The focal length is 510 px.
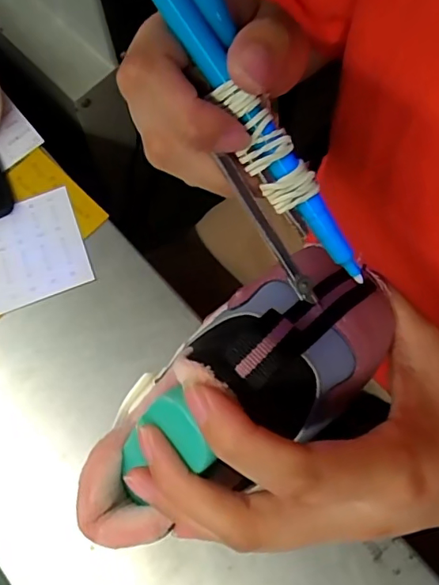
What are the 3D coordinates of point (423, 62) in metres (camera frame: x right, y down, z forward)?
(0.104, -0.119, 0.266)

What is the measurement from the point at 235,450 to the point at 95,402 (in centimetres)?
27.2

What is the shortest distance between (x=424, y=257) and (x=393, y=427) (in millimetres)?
165

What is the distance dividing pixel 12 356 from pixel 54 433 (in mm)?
72

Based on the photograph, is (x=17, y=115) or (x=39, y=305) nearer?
(x=39, y=305)

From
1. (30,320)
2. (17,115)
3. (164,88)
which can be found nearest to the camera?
(164,88)

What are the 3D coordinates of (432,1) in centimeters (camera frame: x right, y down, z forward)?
(10.4, -14.4, 25.3)

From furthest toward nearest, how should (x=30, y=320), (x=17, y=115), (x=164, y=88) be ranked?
(x=17, y=115), (x=30, y=320), (x=164, y=88)

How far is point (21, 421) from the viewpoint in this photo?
1.295ft

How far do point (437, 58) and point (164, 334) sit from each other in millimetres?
267

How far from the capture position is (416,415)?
0.626 feet

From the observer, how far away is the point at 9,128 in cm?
46.1

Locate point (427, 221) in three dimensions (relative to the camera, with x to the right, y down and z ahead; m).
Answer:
(0.119, -0.042, 0.301)

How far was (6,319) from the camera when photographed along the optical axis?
417mm

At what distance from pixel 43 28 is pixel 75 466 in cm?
47.8

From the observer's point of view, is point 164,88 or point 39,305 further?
point 39,305

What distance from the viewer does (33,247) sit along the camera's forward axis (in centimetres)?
43.3

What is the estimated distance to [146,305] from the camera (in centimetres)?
42.2

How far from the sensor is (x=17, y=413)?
0.396 metres

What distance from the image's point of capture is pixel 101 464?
21.2 cm

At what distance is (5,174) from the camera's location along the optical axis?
17.89 inches

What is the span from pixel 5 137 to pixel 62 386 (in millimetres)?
239
